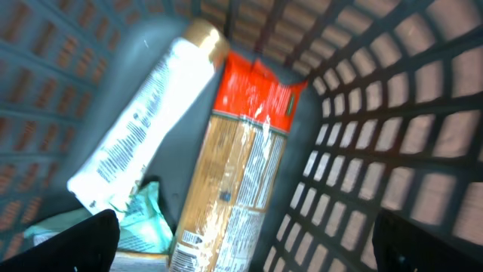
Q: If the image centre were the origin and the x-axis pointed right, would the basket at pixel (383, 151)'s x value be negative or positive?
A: Positive
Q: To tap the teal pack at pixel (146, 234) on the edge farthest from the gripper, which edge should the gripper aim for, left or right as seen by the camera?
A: Left
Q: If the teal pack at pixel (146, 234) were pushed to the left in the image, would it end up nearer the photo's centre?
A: No
